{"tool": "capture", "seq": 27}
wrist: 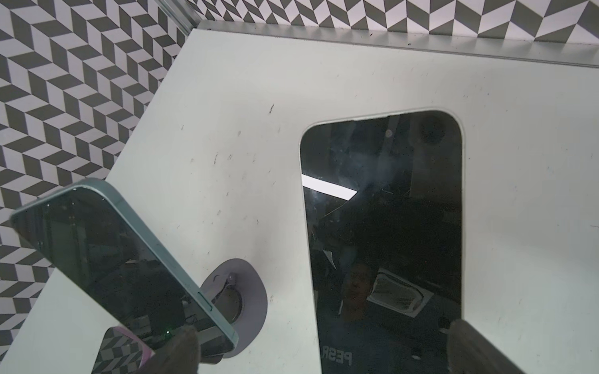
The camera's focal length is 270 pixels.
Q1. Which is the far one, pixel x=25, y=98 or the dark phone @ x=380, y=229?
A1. pixel x=25, y=98

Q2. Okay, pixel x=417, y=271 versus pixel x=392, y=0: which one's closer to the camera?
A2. pixel x=417, y=271

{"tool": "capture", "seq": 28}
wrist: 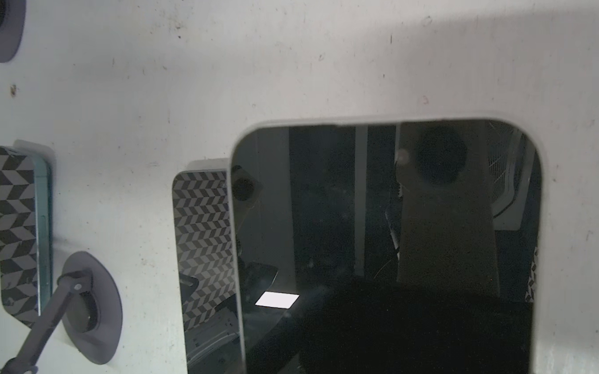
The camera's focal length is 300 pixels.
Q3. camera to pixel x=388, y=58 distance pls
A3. 136 millimetres

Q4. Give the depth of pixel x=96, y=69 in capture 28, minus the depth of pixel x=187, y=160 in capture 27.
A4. -106 millimetres

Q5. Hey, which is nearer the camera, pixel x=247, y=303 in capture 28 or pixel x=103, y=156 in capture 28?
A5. pixel x=247, y=303 in capture 28

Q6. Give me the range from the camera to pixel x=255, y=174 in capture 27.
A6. 314 millimetres

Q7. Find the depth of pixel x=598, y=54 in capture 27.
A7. 217 millimetres

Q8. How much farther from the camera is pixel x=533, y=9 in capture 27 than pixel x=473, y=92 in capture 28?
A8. 106 millimetres

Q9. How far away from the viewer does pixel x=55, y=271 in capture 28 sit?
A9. 311 millimetres

